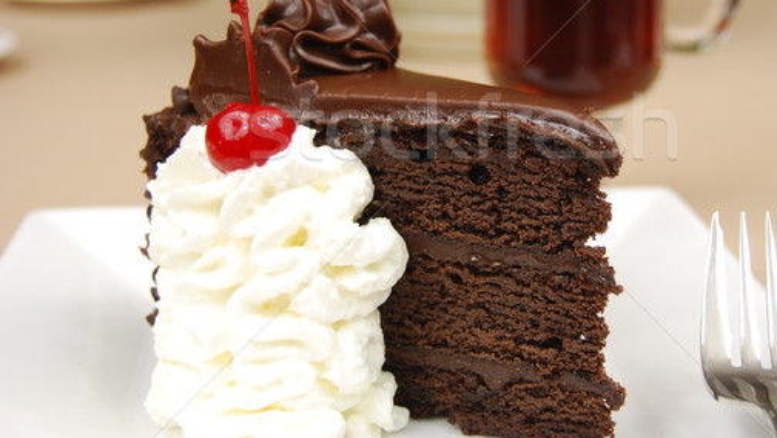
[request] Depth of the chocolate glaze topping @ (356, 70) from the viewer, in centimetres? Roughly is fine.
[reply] Somewhere near 44 cm.
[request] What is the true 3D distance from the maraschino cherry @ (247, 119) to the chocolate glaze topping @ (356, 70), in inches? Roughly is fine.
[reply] Just about 2 in.
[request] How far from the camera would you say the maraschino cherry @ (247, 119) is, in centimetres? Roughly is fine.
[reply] That's 40 cm.
